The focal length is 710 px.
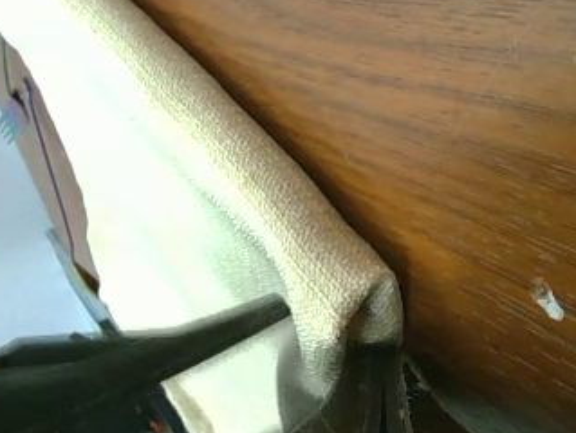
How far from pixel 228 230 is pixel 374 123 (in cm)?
7.3

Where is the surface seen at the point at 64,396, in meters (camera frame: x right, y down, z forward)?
(-0.041, 0.034, 0.137)

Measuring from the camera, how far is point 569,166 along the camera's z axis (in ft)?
0.27

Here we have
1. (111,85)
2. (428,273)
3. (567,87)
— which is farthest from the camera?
(111,85)

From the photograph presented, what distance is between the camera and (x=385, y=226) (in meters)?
0.13

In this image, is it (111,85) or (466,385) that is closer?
(466,385)

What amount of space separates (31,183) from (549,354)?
79.3 cm

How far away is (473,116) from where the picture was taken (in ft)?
0.31

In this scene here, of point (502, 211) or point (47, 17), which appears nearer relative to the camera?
point (502, 211)

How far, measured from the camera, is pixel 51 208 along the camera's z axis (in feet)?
2.34

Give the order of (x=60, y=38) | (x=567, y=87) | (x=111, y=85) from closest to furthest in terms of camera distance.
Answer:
(x=567, y=87) < (x=111, y=85) < (x=60, y=38)

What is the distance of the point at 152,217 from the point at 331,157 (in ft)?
0.43

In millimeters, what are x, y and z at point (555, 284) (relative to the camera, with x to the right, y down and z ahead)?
(36, 9, 91)

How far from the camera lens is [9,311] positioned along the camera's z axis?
0.86 metres

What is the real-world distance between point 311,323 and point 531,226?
0.05m

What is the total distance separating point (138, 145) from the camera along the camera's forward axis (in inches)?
8.85

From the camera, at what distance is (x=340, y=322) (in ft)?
0.42

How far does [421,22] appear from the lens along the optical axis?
0.314 feet

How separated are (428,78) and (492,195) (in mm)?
19

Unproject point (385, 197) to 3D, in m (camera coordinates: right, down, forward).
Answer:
(0.017, -0.003, 0.124)

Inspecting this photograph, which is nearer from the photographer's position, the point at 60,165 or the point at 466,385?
the point at 466,385

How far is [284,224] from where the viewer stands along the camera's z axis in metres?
0.14

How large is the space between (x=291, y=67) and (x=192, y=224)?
0.286 feet
